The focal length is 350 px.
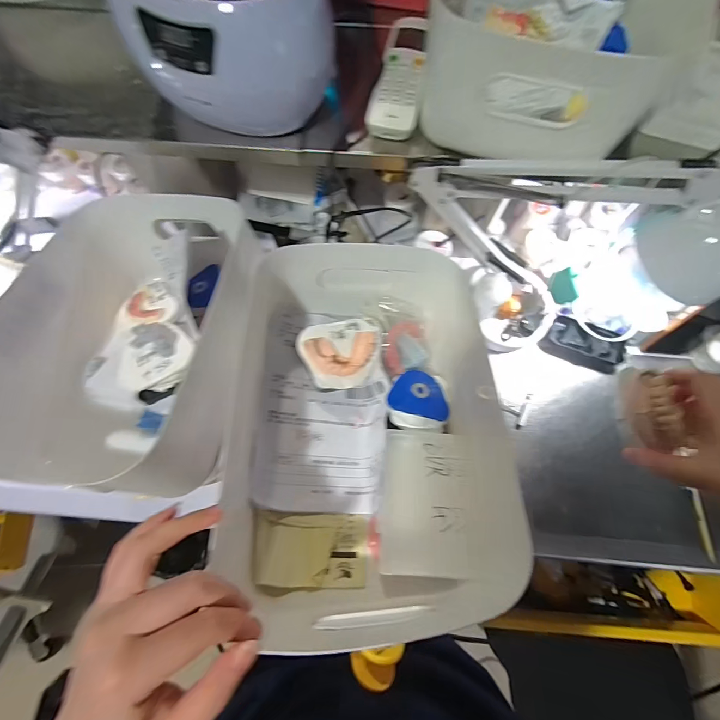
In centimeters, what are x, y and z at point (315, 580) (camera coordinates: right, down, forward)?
(-3.8, 18.7, 30.0)

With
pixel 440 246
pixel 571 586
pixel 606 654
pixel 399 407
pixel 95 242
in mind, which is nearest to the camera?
pixel 399 407

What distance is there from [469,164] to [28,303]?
0.446m

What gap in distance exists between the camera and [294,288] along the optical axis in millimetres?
373

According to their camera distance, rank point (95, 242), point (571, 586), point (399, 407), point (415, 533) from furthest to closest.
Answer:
point (571, 586) > point (95, 242) > point (399, 407) > point (415, 533)

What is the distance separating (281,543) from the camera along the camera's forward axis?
307 millimetres

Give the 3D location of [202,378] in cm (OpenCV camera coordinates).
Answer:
(-11.9, 1.4, 26.9)

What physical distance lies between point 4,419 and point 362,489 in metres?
0.354

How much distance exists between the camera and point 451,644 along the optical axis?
35.4 centimetres

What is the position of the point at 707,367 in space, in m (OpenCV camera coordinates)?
(0.513, 0.012, 0.524)

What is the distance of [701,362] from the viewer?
52.7 cm

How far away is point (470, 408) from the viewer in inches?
13.74

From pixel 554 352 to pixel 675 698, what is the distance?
71.4cm

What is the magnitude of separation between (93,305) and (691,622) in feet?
3.410

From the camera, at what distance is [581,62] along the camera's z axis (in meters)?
0.266

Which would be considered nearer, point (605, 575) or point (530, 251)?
point (530, 251)

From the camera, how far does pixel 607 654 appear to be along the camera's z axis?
0.719 meters

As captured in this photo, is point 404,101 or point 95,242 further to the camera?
point 95,242

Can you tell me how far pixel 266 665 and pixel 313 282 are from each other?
366mm

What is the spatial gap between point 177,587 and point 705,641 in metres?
0.866

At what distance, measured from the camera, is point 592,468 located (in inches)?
19.80

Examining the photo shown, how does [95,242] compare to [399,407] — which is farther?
[95,242]

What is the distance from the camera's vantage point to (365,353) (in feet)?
1.191
